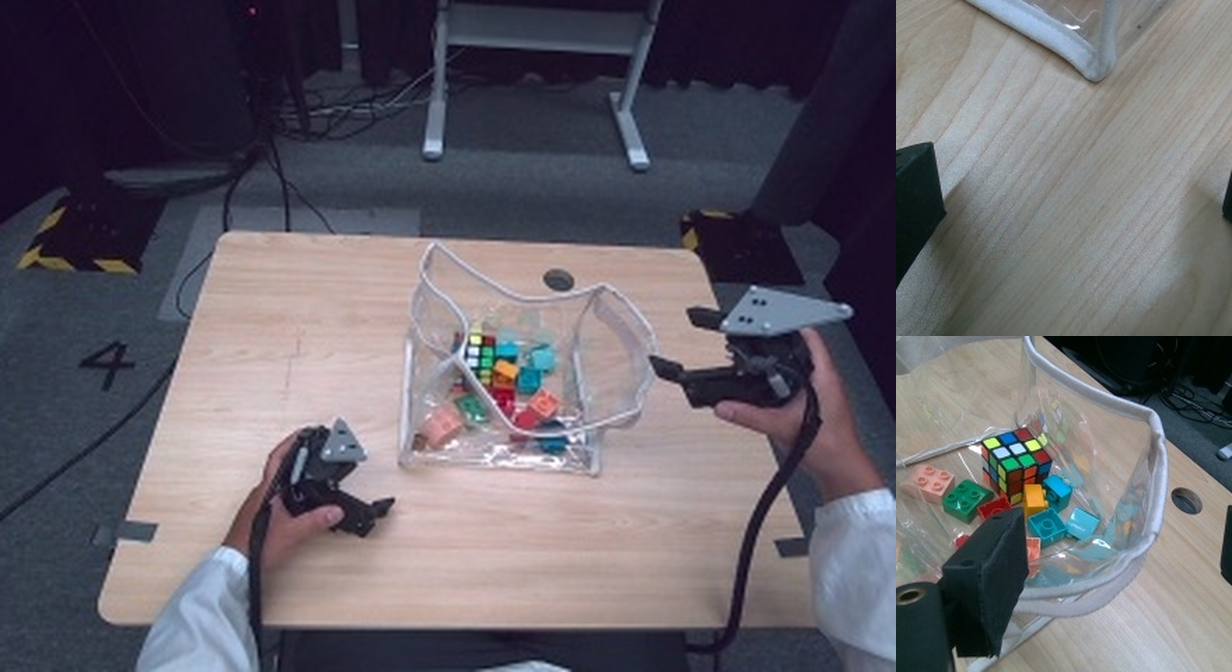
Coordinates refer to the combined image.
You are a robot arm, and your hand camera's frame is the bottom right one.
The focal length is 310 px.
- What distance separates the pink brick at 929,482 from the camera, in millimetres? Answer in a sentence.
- The depth of the pink brick at 929,482 is 320 millimetres.
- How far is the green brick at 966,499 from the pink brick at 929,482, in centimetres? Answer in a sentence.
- Between the green brick at 966,499 and the pink brick at 929,482, the distance is 4 centimetres.
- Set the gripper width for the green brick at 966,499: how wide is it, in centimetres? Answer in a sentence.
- Measured across, the green brick at 966,499 comes to 4 centimetres.
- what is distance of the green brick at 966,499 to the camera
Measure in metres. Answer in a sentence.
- Along the camera's viewing axis, the green brick at 966,499 is 0.32 metres out.
